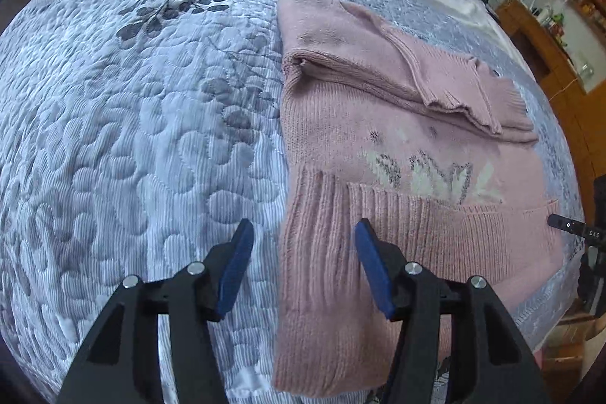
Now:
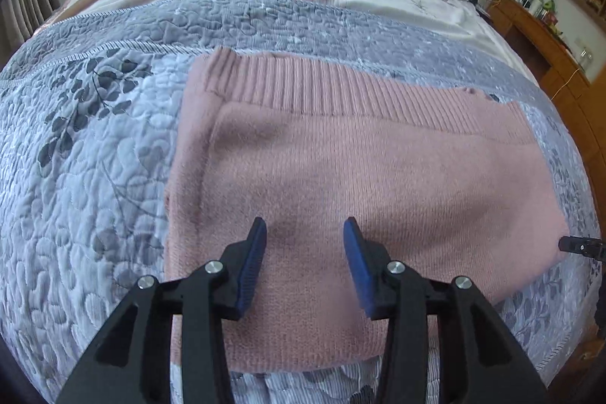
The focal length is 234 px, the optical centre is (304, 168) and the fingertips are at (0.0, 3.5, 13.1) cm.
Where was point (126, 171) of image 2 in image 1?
[236, 45]
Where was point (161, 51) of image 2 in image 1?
out of view
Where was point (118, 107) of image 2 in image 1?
[214, 8]
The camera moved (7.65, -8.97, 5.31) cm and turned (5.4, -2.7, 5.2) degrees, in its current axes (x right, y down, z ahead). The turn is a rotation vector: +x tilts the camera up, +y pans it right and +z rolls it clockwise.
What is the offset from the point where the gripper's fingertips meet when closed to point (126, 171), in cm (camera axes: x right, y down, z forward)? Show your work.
In image 1: (236, 45)
Lens distortion: too large to triangulate
Estimated depth: about 14.2 cm
Right of the camera: about -13.8 cm
Down from the camera: about 0.3 cm
From the fingertips = (right, down, depth) - fingertips = (-13.8, 0.3, 14.2) - (0.0, 3.5, 13.1) = (-13.8, -3.2, 1.1) cm
Would closing now pinch that exact spot? no
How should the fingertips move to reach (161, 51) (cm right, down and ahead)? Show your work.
In image 1: out of view, so can't triangulate
Estimated depth: about 21.7 cm
Right of the camera: about -17.3 cm
Down from the camera: about -14.0 cm
From the fingertips = (right, down, depth) - fingertips = (-17.3, -14.0, 21.7) - (0.0, 3.5, 13.1) = (-17.3, -17.5, 8.6) cm
Would closing now pinch that exact spot? no
